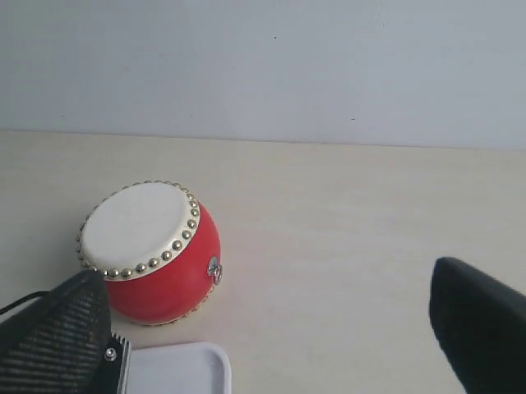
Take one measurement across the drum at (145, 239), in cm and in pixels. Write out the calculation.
Real size ≈ 14.8 cm
Opposite edges: (112, 194), (195, 309)
Apparent size = √((195 − 112)² + (309 − 194)²) = 142 px
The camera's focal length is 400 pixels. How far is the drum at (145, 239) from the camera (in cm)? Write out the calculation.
Depth = focal length × real size ÷ apparent size = 400 × 14.8 ÷ 142 = 41.7 cm
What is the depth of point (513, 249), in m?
0.430
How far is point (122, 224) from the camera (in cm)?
39.8
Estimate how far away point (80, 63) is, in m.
0.629
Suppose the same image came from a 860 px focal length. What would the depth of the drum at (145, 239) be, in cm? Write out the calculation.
Depth = focal length × real size ÷ apparent size = 860 × 14.8 ÷ 142 = 89.6 cm
